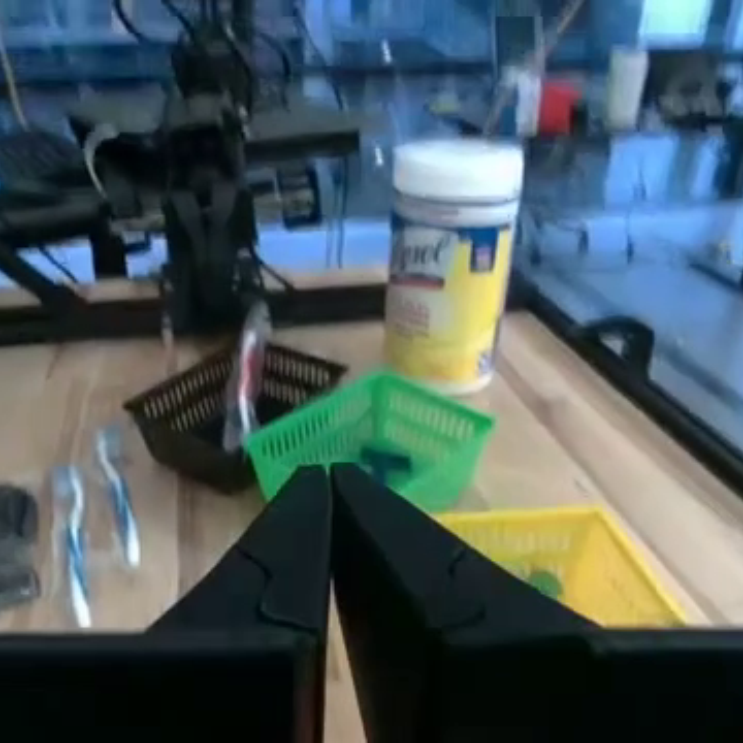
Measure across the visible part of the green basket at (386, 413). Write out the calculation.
Physical size: about 16.0 cm
Edge pixels: (260, 430), (482, 447)
Apparent size = sqrt((482 - 260)^2 + (447 - 430)^2) = 223 px
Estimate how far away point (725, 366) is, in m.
2.585
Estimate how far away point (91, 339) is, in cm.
77.7
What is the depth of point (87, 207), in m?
1.089
